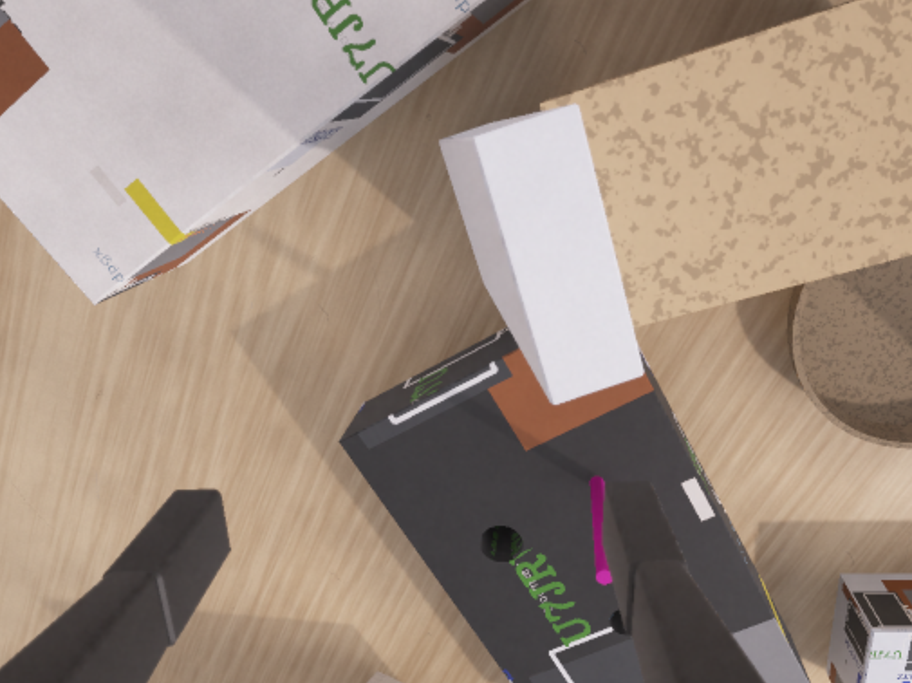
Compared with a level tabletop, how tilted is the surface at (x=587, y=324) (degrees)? 12°
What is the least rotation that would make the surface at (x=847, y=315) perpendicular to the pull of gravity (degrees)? 0°
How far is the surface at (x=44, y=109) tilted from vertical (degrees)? 90°
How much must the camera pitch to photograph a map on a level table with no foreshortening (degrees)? 20°
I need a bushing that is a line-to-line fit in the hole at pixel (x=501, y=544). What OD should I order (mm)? 15 millimeters
